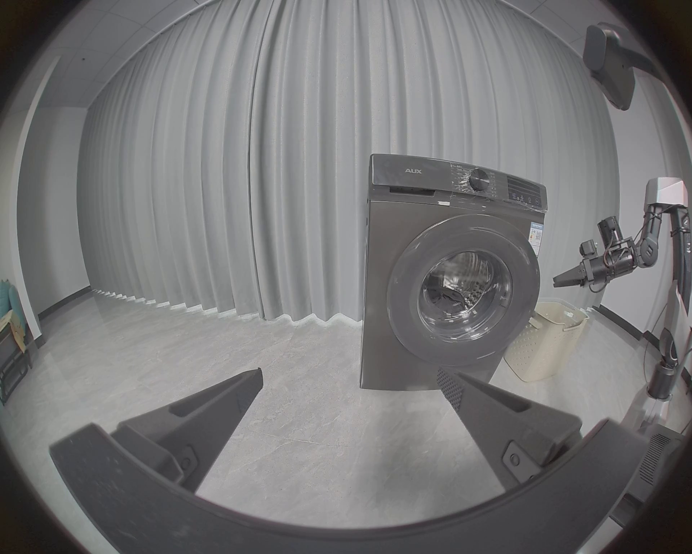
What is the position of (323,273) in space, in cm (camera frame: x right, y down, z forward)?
(-12.4, -2.0, 108.6)

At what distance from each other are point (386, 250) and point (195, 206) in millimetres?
1271

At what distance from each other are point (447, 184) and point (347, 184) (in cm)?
62.1

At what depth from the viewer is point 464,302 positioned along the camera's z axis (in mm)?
652

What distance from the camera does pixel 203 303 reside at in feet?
4.005

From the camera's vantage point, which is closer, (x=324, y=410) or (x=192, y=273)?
(x=324, y=410)

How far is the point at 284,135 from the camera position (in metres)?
0.830

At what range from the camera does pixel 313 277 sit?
3.691 ft

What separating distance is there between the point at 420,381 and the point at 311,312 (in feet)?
2.656

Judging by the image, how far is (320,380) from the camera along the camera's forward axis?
0.764 metres

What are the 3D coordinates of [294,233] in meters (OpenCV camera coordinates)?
(-0.287, -0.245, 1.032)

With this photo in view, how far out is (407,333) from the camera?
55.1cm

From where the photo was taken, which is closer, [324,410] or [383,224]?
[383,224]

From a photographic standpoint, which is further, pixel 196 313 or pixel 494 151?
pixel 196 313

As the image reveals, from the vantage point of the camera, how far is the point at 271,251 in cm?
109.4

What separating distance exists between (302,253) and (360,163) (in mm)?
594

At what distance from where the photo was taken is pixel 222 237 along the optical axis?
107.2cm

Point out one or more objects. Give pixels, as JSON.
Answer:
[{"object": "machine", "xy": [446, 273]}]
